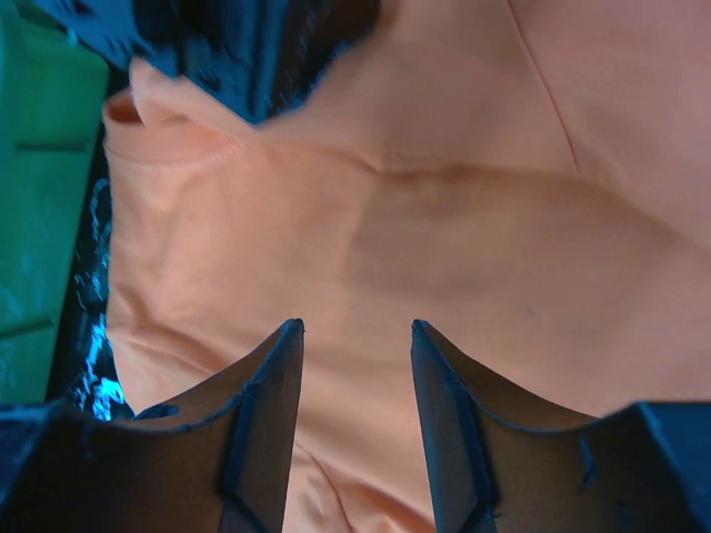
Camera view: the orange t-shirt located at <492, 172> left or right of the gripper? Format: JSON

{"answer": "right"}

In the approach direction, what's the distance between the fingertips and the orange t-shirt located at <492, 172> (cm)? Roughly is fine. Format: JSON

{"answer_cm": 5}

